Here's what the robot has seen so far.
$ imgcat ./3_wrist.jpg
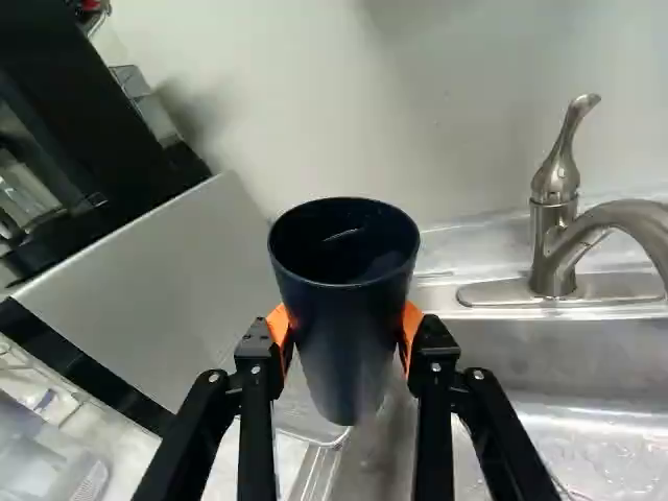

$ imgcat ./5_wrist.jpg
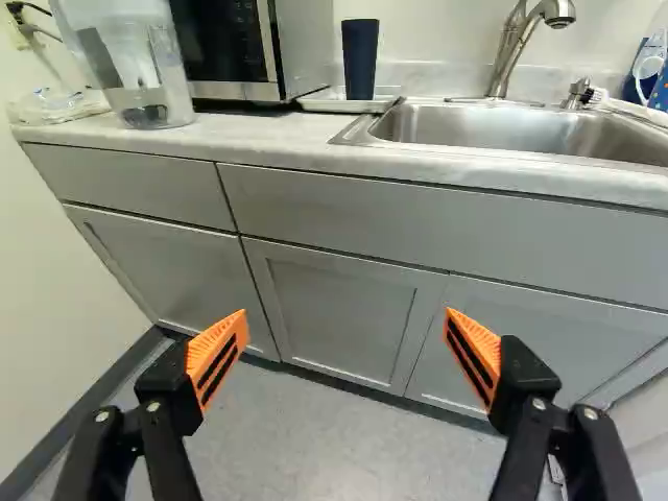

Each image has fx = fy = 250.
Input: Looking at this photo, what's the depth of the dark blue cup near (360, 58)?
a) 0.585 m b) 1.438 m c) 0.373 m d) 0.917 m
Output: a
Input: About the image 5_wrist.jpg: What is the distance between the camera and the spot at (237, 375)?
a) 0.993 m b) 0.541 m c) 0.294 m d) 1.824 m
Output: a
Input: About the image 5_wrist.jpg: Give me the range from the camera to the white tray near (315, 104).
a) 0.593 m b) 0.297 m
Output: a
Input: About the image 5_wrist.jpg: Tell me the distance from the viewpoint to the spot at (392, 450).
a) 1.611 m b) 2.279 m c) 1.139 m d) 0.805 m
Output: d
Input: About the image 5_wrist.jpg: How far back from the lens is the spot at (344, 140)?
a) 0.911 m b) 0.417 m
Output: b
